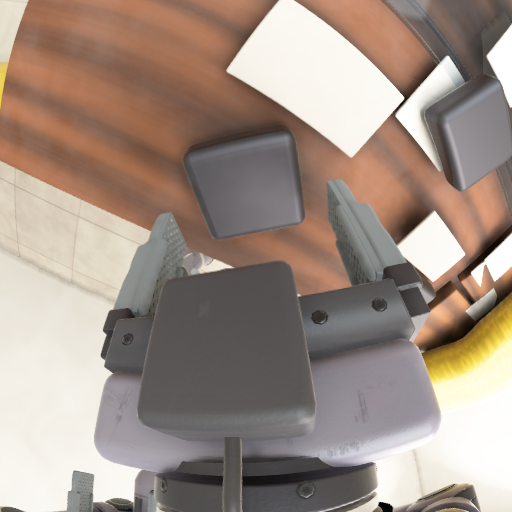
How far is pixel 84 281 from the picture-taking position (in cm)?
139.5

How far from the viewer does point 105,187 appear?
182mm

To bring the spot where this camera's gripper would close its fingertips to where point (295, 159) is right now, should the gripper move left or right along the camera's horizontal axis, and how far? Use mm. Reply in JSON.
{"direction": "right", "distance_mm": 28}

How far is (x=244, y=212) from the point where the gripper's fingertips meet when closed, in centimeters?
2.3

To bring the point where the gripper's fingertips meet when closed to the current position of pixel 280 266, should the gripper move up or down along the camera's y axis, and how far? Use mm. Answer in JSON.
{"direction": "down", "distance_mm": 28}

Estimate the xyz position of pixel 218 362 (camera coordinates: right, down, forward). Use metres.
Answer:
(-0.006, 0.018, 0.041)

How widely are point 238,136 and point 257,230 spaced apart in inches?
2.76

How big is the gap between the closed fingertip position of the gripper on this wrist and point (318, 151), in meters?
0.072

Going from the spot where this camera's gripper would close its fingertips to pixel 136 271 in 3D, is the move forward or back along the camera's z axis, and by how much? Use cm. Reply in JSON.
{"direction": "back", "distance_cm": 4.2}

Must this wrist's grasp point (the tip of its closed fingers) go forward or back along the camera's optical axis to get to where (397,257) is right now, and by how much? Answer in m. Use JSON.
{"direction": "back", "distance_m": 0.067}

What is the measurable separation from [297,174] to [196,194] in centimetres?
6.9

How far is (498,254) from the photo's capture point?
0.227 metres

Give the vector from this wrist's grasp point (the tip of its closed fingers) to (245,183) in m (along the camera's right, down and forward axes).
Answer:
(-0.004, -0.021, 0.006)

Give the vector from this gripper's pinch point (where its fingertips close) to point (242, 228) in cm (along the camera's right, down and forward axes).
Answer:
(-0.7, 0.6, 3.1)

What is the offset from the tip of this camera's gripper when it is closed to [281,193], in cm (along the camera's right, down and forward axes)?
(2.0, -1.6, 1.2)

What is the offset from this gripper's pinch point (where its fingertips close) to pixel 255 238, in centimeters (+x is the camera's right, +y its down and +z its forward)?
(0.2, 1.0, 7.1)

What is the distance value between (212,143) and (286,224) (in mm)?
78

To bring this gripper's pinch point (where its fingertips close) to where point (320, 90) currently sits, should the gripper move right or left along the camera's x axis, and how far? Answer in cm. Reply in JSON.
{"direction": "right", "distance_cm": 4.1}

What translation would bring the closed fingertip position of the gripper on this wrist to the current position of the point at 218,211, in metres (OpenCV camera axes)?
(-0.023, -0.005, 0.020)

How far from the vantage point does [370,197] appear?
0.201 metres
